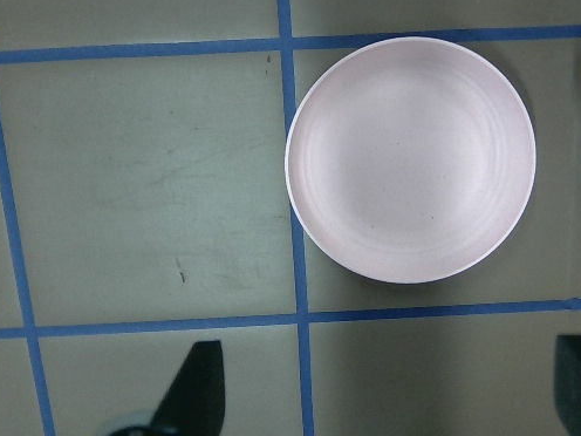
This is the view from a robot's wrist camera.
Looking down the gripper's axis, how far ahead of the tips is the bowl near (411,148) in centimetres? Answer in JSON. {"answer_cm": 29.6}
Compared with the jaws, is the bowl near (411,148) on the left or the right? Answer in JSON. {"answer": "right"}
